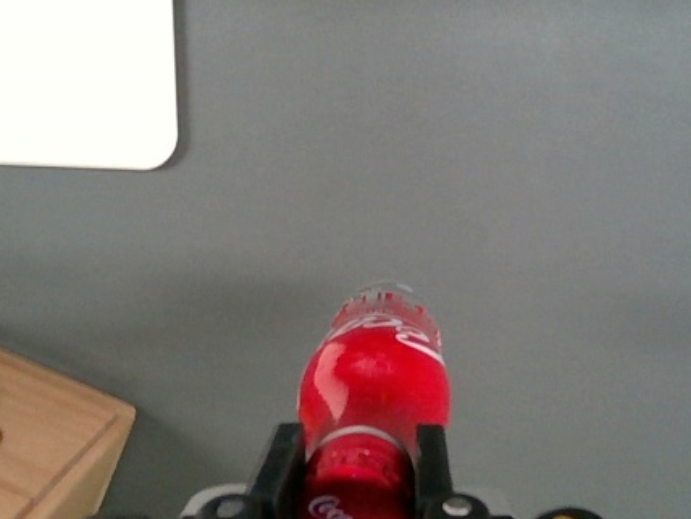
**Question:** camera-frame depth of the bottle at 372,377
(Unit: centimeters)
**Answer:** 18.8 cm.

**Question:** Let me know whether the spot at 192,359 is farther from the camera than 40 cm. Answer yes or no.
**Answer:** Yes.

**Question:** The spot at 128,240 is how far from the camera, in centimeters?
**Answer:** 62.8 cm.

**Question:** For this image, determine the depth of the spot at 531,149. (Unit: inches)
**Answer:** 22.7 in.

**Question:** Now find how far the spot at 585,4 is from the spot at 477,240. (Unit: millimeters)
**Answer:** 237 mm.

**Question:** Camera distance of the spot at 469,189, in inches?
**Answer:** 23.3 in.

